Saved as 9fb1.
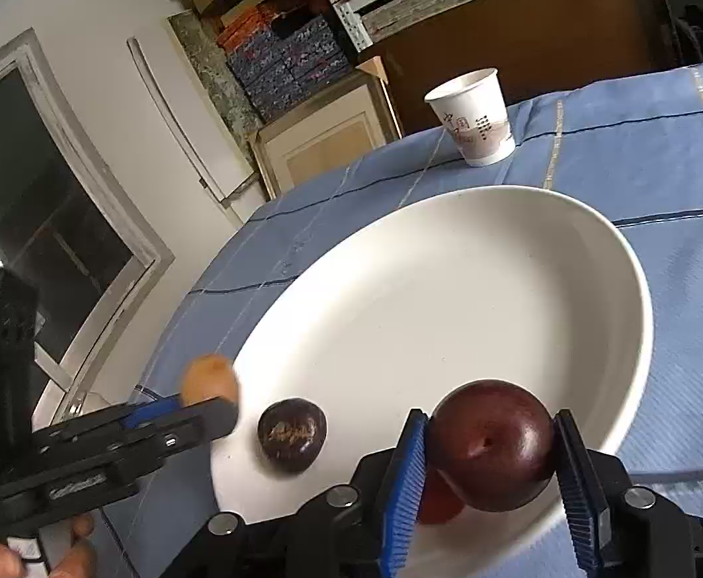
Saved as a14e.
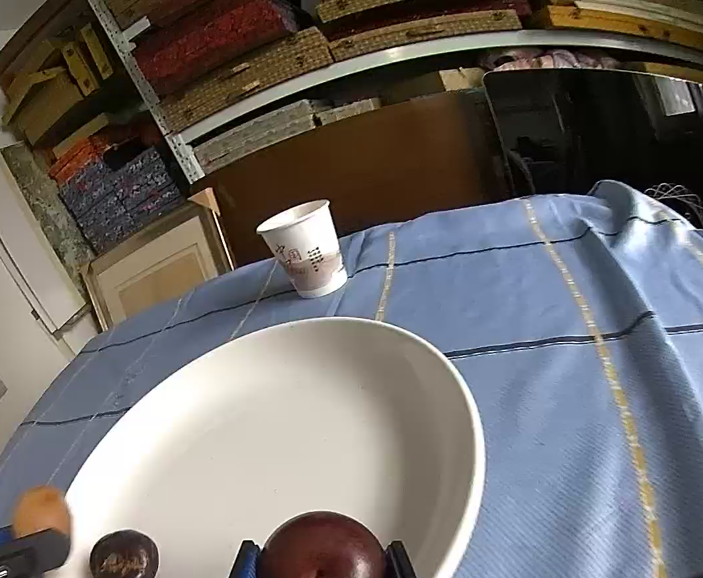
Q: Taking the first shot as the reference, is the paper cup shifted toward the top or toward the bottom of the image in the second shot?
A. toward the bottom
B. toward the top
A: A.
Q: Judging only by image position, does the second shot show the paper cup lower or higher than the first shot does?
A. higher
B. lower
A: B.
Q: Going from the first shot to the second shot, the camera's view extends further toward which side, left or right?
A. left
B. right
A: B.
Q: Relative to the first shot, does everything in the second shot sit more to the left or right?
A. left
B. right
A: A.
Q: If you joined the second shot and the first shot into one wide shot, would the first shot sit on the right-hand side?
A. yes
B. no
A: B.
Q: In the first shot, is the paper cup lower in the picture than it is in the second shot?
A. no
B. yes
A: A.
